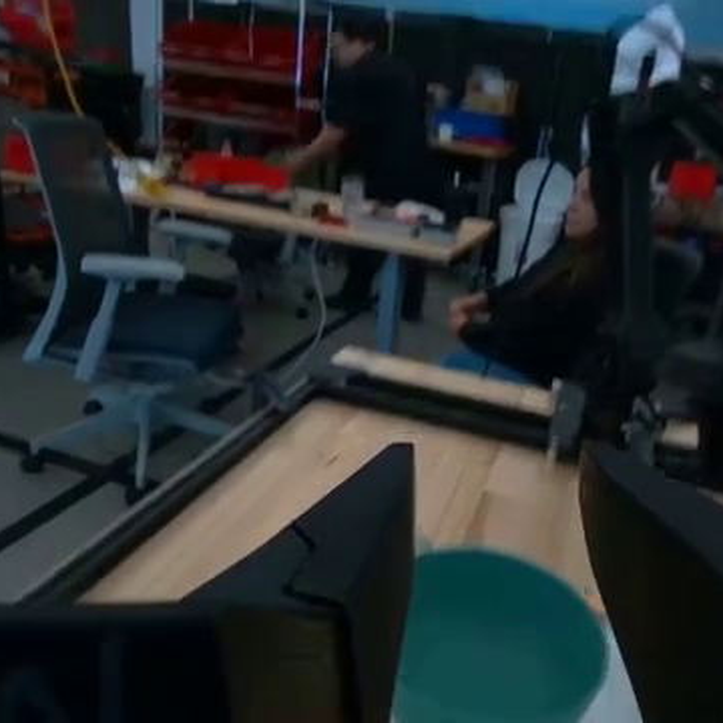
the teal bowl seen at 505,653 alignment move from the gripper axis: Right 1.2 in / down 11.3 in.
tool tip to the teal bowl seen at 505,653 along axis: 10.3 in.
